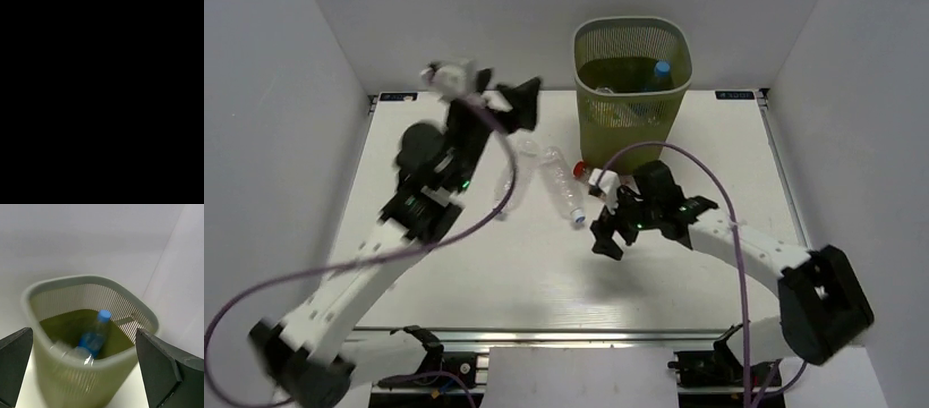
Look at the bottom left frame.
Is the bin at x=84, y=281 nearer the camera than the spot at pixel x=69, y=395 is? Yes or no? No.
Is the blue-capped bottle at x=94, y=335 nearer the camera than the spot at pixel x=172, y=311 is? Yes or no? Yes.
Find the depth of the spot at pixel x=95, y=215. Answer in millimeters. 492 millimeters.
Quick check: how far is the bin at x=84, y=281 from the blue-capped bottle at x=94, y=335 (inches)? 6.3 inches.
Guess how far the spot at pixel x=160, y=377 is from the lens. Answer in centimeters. 9.7 centimeters.
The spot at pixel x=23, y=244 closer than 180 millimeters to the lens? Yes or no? No.
